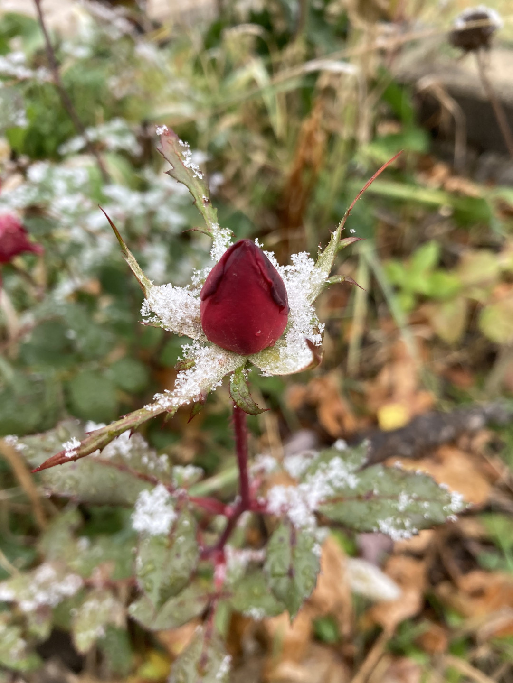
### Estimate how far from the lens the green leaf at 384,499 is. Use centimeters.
16.1

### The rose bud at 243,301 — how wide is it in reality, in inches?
0.6

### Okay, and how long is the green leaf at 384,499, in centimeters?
4.1

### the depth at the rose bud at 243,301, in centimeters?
11.0

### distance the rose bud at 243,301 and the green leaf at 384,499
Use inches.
3.1

